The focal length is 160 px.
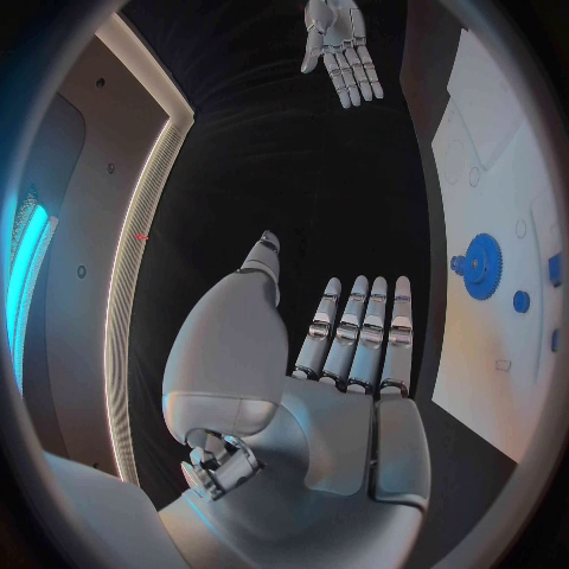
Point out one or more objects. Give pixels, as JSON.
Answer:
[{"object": "flat palm", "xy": [338, 392]}]

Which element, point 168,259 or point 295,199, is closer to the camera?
point 295,199

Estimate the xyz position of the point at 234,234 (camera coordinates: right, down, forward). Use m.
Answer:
(-0.272, -0.210, 0.797)

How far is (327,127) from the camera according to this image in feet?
2.25

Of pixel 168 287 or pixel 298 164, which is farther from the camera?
pixel 168 287

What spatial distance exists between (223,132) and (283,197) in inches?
31.60

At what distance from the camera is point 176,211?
102.1cm

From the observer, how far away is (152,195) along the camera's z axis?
40.82 inches

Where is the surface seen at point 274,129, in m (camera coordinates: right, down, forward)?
(-0.073, -0.745, 0.800)

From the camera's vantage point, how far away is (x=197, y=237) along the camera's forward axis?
897 mm

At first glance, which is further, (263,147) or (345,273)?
(263,147)

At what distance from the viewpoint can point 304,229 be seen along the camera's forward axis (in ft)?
2.16

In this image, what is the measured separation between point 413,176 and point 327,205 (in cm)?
42.0

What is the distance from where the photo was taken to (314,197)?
0.66m

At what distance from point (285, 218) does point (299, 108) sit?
0.63 m

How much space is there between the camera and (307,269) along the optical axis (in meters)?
0.60

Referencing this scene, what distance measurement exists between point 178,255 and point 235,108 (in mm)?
1034

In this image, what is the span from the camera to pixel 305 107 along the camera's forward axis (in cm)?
74.6
